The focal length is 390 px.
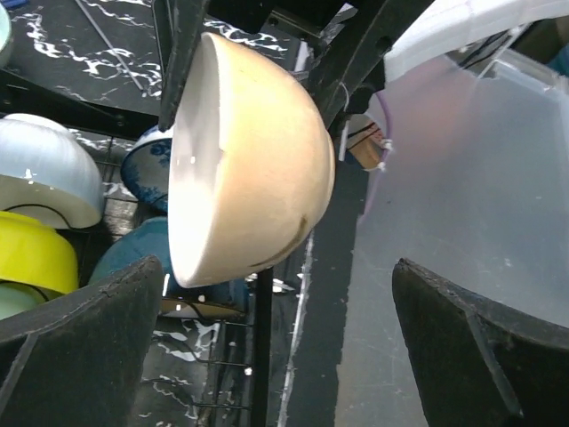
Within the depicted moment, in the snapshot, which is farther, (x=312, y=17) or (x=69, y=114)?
(x=69, y=114)

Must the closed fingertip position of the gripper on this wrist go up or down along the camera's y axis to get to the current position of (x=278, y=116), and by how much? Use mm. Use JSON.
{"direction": "up", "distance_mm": 55}

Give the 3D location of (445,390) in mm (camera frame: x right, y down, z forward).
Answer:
(43, 47, 101)

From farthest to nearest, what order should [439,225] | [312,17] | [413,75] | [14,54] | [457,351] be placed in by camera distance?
[413,75] > [439,225] > [14,54] > [312,17] > [457,351]

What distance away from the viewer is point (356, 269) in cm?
44.4

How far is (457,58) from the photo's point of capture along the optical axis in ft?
2.175

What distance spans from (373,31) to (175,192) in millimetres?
125

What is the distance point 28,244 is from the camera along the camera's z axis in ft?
0.832

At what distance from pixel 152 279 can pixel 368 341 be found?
333 mm

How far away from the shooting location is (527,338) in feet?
0.228

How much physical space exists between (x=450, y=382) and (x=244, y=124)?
0.326 ft

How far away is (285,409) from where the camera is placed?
0.361 m

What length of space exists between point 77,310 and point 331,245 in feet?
1.219

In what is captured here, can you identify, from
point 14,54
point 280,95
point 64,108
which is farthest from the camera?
point 14,54

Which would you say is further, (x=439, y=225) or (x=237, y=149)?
(x=439, y=225)

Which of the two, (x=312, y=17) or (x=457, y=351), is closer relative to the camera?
(x=457, y=351)

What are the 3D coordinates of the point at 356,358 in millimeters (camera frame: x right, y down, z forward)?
(77, 154, 404)

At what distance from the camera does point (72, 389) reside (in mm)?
84

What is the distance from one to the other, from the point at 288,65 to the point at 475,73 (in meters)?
0.356

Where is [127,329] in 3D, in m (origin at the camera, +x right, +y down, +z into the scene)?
(-0.047, 0.035, 0.114)

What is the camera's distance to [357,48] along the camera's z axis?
0.187 metres

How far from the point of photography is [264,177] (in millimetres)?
139

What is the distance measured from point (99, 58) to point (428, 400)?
18.88 inches

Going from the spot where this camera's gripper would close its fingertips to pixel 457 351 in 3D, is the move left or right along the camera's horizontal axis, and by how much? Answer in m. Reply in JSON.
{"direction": "right", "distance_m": 0.046}

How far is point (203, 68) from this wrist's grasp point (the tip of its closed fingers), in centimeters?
9.2

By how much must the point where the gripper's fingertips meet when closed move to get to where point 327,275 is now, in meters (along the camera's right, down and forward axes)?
(0.051, 0.050, 0.280)

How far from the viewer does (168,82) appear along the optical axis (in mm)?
177
